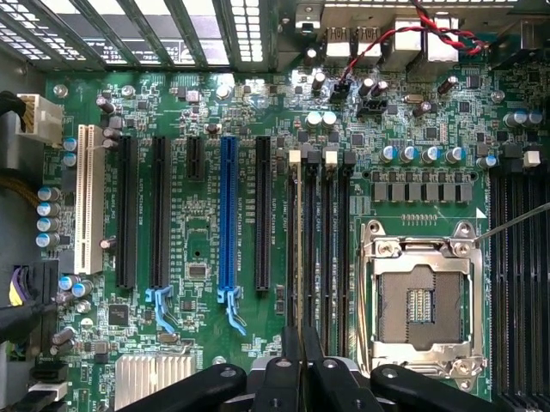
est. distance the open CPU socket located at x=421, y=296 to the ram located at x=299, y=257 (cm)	7.9
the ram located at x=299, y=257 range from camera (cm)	19.8
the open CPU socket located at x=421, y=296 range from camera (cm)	20.3
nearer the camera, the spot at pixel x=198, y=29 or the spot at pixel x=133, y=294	spot at pixel x=198, y=29
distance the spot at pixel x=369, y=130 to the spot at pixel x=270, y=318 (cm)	13.1
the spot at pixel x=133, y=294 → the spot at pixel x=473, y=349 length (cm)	20.8
